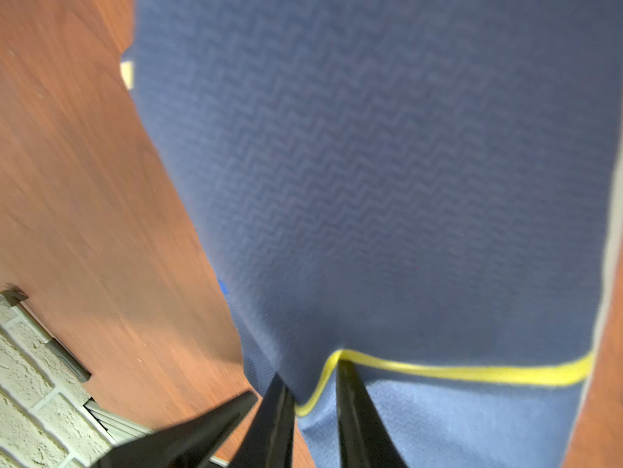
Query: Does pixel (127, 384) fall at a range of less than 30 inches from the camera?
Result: yes
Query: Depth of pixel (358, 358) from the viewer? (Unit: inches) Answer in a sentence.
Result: Relative to the camera, pixel (358, 358) sits at a depth of 4 inches.
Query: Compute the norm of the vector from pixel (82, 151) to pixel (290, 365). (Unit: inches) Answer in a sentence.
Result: Pixel (290, 365) lies at a distance from pixel (82, 151) of about 7 inches.
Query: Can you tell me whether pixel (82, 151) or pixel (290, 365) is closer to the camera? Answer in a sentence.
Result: In the comparison between pixel (82, 151) and pixel (290, 365), the closer to the camera is pixel (290, 365).
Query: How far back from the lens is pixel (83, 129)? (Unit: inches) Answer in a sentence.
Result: The z-distance from the camera to pixel (83, 129) is 6 inches.
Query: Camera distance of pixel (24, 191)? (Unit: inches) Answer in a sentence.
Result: The camera depth at pixel (24, 191) is 9 inches.
